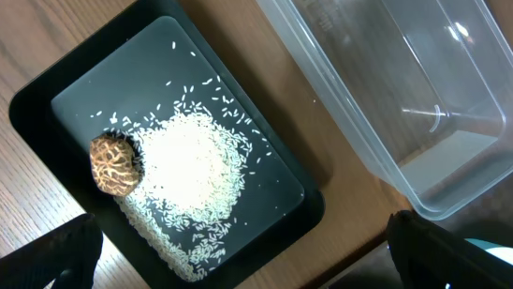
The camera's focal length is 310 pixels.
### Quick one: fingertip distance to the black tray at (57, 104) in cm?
29.5 cm

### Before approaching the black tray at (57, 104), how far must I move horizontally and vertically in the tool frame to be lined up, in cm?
left by 19.5 cm; down by 5.0 cm

